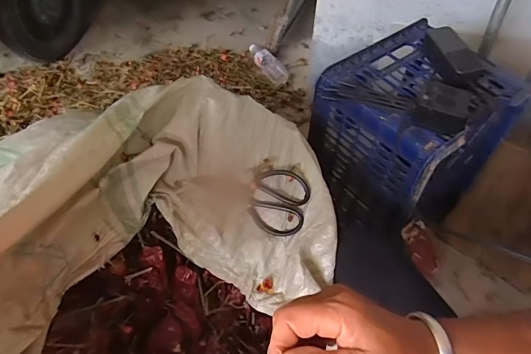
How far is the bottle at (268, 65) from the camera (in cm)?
153.7
